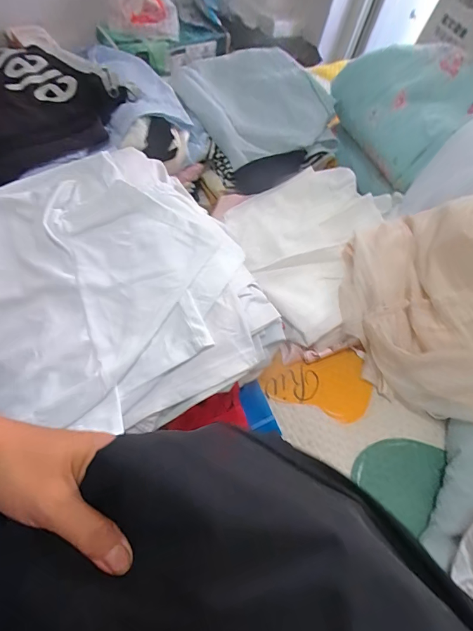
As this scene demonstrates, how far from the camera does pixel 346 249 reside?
0.565 meters

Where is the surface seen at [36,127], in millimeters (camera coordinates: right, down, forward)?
(-270, -254, 479)

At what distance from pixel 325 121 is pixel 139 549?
72.7 centimetres

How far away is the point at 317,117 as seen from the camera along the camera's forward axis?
663 mm

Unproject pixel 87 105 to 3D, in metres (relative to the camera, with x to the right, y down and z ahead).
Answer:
(-0.232, -0.326, 0.551)

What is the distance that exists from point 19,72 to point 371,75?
572 mm

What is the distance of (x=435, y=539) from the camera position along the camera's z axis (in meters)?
0.408

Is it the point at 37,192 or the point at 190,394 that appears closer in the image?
the point at 190,394

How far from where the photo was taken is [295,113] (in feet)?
2.141

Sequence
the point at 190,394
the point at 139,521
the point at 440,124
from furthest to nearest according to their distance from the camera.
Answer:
1. the point at 440,124
2. the point at 190,394
3. the point at 139,521

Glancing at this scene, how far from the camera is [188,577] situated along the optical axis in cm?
18.0

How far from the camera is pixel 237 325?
39.0 cm

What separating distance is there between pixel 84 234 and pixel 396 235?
16.77 inches

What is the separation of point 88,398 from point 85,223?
20.9cm

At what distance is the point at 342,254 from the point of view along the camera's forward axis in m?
0.577

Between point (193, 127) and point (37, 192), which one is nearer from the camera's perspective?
point (37, 192)

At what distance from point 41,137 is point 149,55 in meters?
1.057

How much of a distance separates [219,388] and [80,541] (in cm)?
19.8

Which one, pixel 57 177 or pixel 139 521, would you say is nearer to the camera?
pixel 139 521

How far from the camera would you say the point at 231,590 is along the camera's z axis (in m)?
0.180

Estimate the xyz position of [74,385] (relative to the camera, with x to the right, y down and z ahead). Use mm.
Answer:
(-152, 65, 332)

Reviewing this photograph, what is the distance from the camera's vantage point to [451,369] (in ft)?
1.523

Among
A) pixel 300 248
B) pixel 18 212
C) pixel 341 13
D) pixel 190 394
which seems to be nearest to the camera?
pixel 190 394
